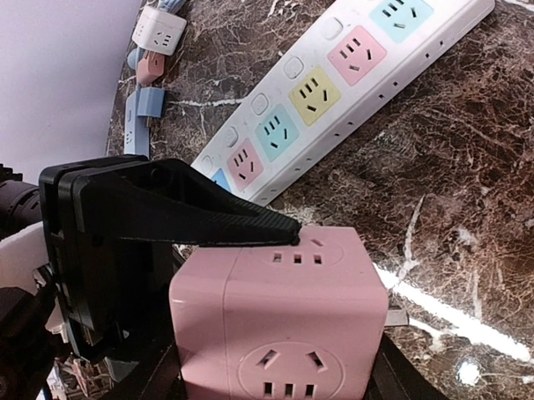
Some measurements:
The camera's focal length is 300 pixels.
Operator: My fingers vs the strip at (352, 75): how far apart, left to right?
Robot: About 5.1cm right.
Operator: My fingers vs the cube at (282, 312): how far apart, left to right?
Robot: About 0.2cm right.
Operator: Along the gripper's forward direction, how far do the fingertips have left to the strip at (352, 75)?
Robot: The strip at (352, 75) is 13.5cm ahead.
